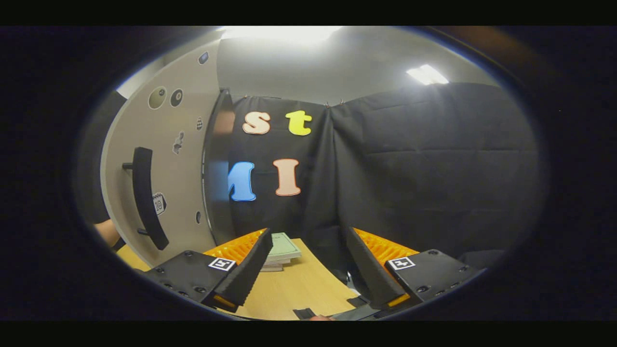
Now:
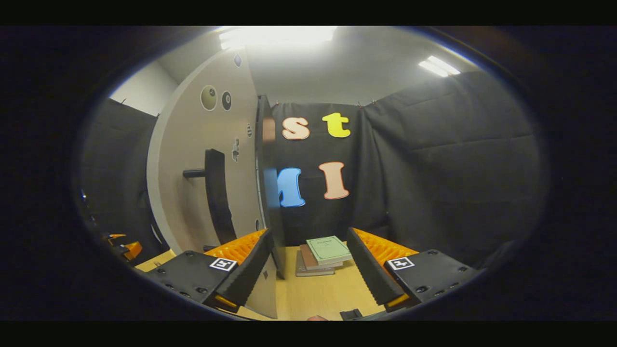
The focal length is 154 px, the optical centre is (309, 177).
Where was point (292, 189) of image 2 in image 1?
[244, 183]
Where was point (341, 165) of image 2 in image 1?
[296, 162]
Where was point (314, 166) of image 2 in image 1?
[269, 162]
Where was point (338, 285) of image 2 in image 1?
[287, 282]
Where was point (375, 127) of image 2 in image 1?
[337, 128]
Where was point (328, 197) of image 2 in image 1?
[280, 194]
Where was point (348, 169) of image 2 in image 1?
[302, 167]
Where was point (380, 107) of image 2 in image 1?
[346, 108]
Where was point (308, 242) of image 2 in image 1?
hidden
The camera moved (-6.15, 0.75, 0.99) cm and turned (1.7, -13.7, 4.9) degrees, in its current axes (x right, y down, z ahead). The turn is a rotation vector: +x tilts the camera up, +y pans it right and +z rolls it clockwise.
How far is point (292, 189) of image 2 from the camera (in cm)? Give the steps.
In image 1: (244, 183)
Lens distortion: small
Without the rotation = (244, 183) rotated by (-1.7, 13.7, -4.9) degrees = (285, 191)
Disparity in x = 285 - 292 = -7 px, too small to triangulate
Depth by eye ≈ 92.7 cm
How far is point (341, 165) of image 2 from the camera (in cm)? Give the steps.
In image 1: (296, 162)
Lens distortion: small
Without the rotation = (296, 162) rotated by (-1.7, 13.7, -4.9) degrees = (332, 166)
Disparity in x = 332 - 341 = -9 px, too small to triangulate
Depth by eye ≈ 97.9 cm
